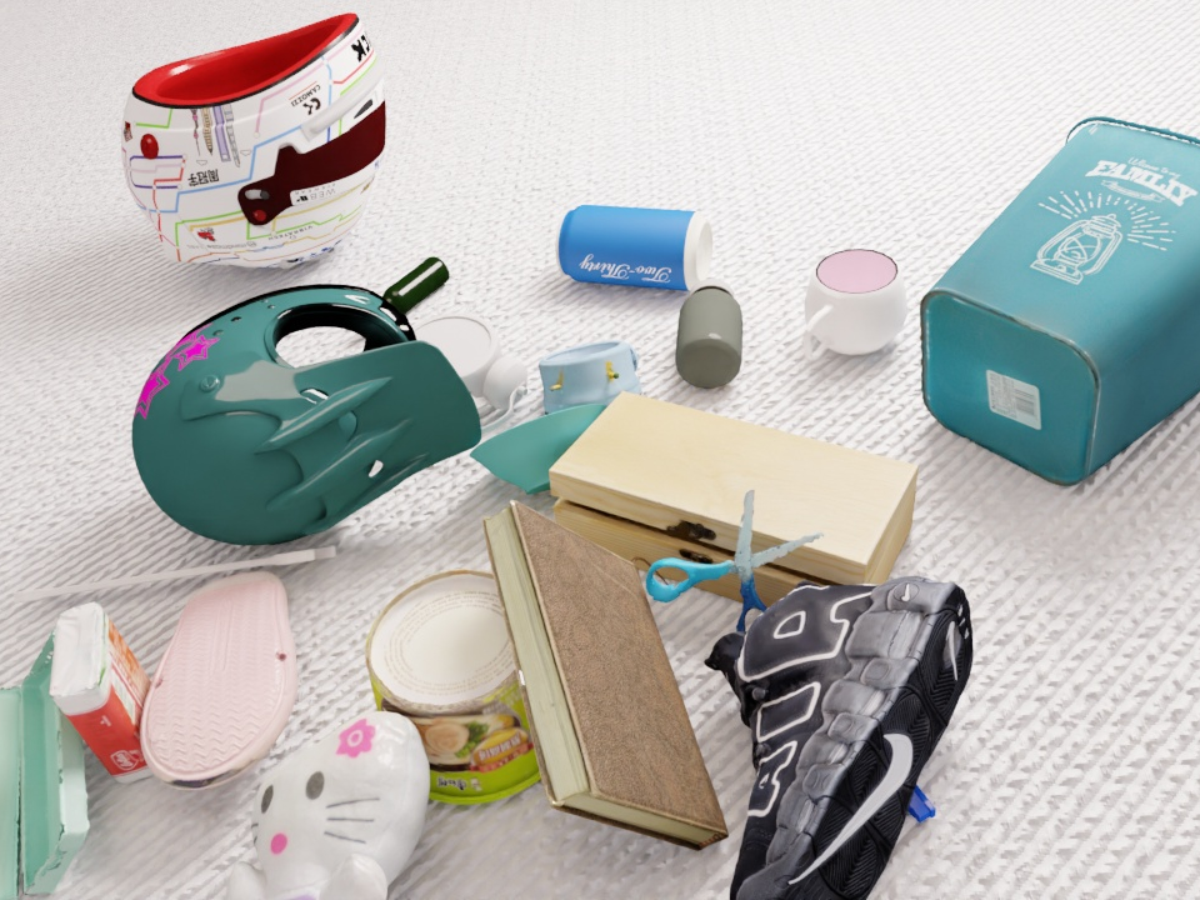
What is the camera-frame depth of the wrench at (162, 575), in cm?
94.1
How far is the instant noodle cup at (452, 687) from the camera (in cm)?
77.5
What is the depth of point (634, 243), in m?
1.119
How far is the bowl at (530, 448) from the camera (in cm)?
94.9
